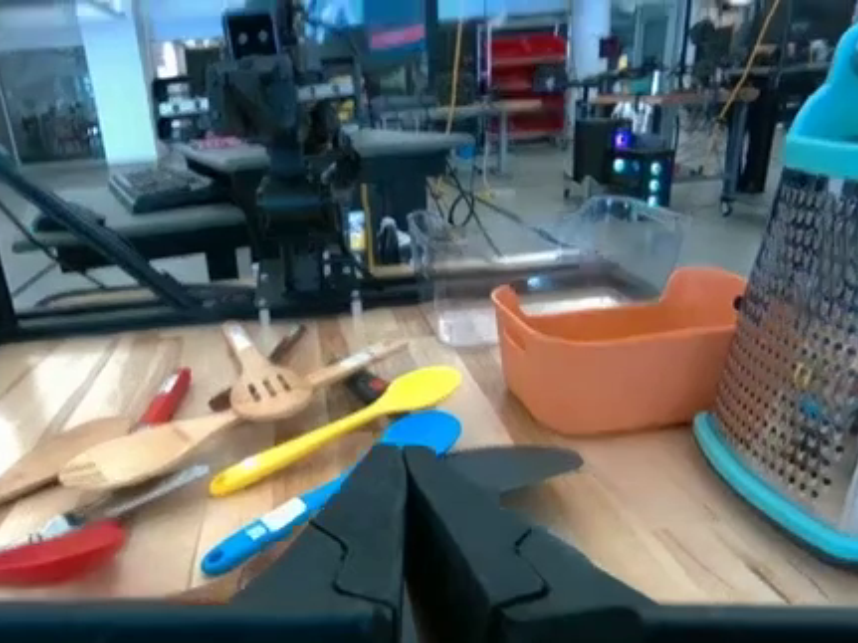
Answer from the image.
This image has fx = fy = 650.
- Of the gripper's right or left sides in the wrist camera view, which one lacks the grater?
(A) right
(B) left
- (B) left
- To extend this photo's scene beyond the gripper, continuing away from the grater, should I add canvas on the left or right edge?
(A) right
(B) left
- (B) left
